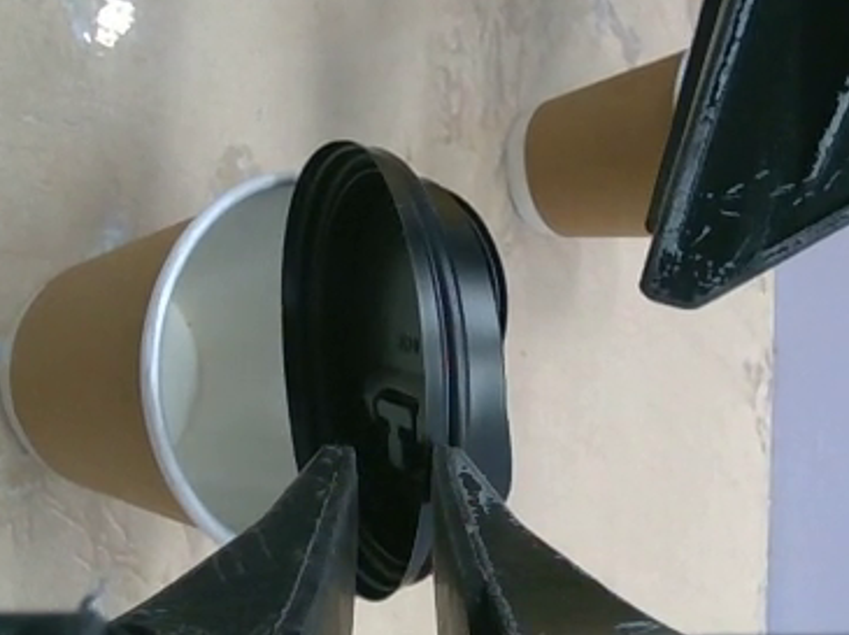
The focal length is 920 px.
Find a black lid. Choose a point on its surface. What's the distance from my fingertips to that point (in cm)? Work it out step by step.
Where the fingertips would meet: pixel (393, 466), depth ≈ 14.9 cm
Black lid: pixel (396, 289), depth ≈ 16.7 cm
Ahead = object depth − fingertip depth = 16.7 − 14.9 = 1.8 cm
Right of the fingertips ≈ 0.0 cm
Down from the fingertips ≈ -3.0 cm
Straight-line distance = √(ahead² + right² + down²) = √(1.8² + 0.0² + (-3.0)²) = 3.5 cm
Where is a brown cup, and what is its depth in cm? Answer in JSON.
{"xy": [587, 150], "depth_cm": 39.2}
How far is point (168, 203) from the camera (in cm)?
28.6
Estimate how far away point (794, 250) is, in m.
0.174
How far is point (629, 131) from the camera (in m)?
0.375
